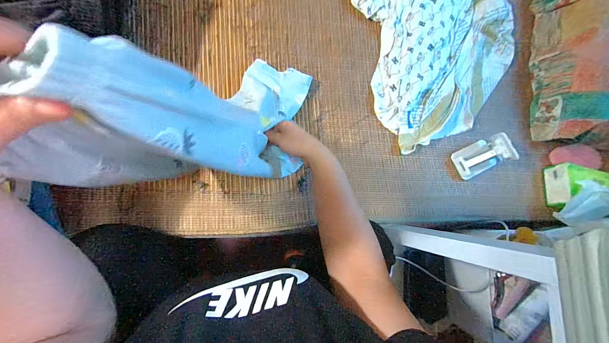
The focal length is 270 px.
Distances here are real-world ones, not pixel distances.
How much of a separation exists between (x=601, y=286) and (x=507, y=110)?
61.7cm

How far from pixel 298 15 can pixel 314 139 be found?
32.3cm

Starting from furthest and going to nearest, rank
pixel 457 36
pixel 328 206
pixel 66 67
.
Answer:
pixel 457 36, pixel 328 206, pixel 66 67

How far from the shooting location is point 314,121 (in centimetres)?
56.6

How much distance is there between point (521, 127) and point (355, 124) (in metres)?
0.431

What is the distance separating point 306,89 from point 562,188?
609mm

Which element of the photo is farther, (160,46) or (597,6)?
(597,6)

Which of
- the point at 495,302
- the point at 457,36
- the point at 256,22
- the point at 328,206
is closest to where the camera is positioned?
the point at 328,206

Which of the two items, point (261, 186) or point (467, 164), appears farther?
point (467, 164)

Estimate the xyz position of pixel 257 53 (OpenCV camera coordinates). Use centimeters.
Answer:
(-9.8, -24.5, 55.8)

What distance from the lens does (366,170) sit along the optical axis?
1.854 ft

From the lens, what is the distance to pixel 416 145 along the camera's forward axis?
22.90 inches

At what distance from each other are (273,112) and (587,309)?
421mm

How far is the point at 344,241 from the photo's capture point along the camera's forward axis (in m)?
0.389

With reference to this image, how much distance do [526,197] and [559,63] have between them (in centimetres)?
33.2

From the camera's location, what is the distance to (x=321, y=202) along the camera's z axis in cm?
41.1

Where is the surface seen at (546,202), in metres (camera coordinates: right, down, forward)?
(0.557, 0.072, 0.614)

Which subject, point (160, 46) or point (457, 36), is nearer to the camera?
point (160, 46)

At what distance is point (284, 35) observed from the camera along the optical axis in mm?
573

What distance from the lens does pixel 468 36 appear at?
2.157 ft

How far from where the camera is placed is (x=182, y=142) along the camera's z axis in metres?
0.207

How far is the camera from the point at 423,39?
60.6 cm

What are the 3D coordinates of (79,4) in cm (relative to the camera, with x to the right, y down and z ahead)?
(-31.0, -22.9, 36.8)
